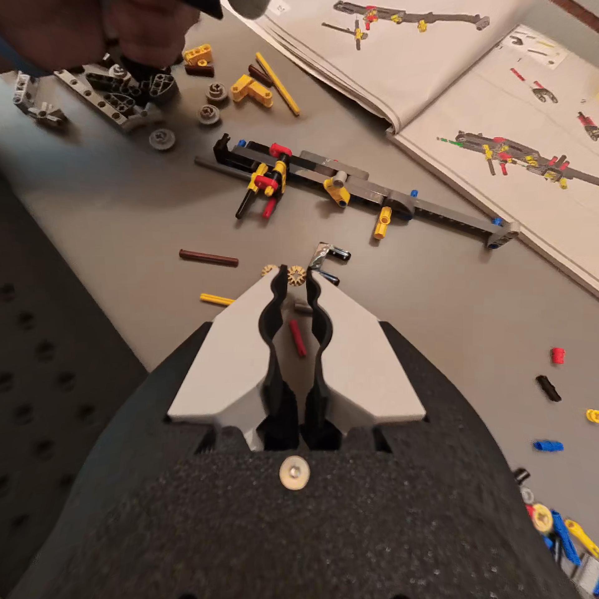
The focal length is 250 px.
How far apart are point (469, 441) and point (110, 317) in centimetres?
19.3

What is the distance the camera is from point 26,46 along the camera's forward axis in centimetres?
14.0

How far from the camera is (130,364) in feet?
0.48

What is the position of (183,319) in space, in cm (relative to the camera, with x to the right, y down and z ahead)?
(-7.5, 1.3, 16.4)

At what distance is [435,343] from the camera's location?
16.7cm

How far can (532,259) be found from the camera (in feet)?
0.61

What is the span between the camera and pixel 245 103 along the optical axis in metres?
0.21

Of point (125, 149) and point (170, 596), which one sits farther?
point (125, 149)

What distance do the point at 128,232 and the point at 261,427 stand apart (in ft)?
0.53

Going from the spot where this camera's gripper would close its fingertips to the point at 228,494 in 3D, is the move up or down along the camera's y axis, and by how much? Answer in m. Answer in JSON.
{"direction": "down", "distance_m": 0.051}

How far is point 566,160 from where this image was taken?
20.3 centimetres

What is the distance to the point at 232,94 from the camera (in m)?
0.20

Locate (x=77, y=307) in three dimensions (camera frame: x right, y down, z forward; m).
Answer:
(-0.132, 0.005, 0.149)

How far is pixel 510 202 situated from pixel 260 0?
0.21 meters

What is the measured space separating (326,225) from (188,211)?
0.10 m

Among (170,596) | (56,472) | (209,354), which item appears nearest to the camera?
(170,596)

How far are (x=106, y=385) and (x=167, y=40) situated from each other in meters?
0.20

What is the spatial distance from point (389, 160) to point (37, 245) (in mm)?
254

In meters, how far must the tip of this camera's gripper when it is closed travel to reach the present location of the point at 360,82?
0.18

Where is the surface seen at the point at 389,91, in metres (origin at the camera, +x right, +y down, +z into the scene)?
(0.072, -0.167, 0.202)

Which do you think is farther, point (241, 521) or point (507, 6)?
point (507, 6)

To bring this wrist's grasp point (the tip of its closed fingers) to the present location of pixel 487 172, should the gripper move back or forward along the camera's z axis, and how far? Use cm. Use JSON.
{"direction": "forward", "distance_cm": 4.5}

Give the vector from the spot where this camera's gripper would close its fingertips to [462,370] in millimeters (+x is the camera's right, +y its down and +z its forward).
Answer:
(107, 61, 11)

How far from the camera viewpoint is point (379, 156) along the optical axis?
7.94 inches

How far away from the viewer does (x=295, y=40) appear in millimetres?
225

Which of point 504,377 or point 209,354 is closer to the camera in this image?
point 209,354

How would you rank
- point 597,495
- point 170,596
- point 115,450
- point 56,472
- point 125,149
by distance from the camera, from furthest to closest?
point 125,149
point 597,495
point 56,472
point 115,450
point 170,596
